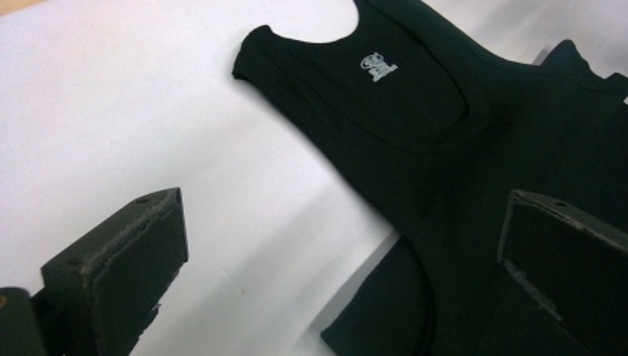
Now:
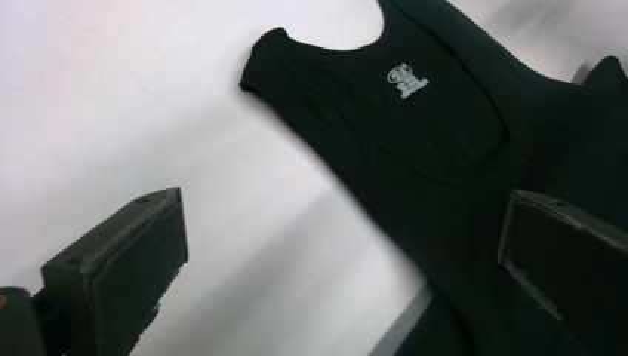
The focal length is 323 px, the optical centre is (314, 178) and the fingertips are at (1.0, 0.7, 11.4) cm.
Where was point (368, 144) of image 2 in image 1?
[342, 120]
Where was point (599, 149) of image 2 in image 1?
[549, 118]
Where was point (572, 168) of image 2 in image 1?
[523, 135]
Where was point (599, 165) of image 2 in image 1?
[548, 132]
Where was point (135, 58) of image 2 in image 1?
[144, 55]
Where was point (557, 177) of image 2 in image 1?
[507, 142]
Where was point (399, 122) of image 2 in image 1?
[370, 101]
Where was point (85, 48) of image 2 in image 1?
[103, 48]
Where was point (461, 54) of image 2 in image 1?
[428, 42]
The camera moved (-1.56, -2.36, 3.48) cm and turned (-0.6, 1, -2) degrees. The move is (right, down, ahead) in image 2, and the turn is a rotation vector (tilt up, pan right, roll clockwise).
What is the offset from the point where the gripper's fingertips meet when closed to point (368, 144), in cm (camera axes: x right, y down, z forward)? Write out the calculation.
Same point in image 1: (342, 120)
Lens distortion: small
Without the rotation = (342, 120) rotated by (0.6, -1, 2) degrees = (338, 118)
Shift in x = 338 − 368 = -30 px
Pixels from centre = 338 − 314 = 24 px
Depth = (focal length × move right − pixels from centre × move ahead) ÷ shift = (323 × (-1.56) − 24 × 3.48) ÷ (-30) = (-503.88 − 83.52) ÷ (-30) = -587.4 ÷ (-30) = 19.6 cm
Right of the camera = (x − centre x) × depth ÷ focal length = (368 − 314) × 19.6 ÷ 323 = 3.3 cm
Down from the camera = (y − centre y) × depth ÷ focal length = (144 − 178) × 19.6 ÷ 323 = -2.1 cm
From the fingertips = (right, down, depth) − fingertips = (3.3, -2.1, 19.6) − (1.0, 0.7, 11.4) = (2.3, -2.8, 8.2) cm
Is that point where the fingertips would close? no
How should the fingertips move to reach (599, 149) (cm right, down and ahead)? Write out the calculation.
Same point in image 1: (549, 118)
Lens distortion: small
Without the rotation = (549, 118) rotated by (0.6, -1, 2) degrees = (543, 123)
Shift in x = 543 − 599 = -56 px
Pixels from centre = 543 − 314 = 229 px
Depth = (focal length × move right − pixels from centre × move ahead) ÷ shift = (323 × (-1.56) − 229 × 3.48) ÷ (-56) = (-503.88 − 796.92) ÷ (-56) = -1300.8 ÷ (-56) = 23.2 cm
Right of the camera ≈ 20.7 cm
Down from the camera ≈ -2.1 cm
From the fingertips = (right, down, depth) − fingertips = (20.7, -2.1, 23.2) − (1.0, 0.7, 11.4) = (19.7, -2.8, 11.8) cm
Is that point where the fingertips would close? no
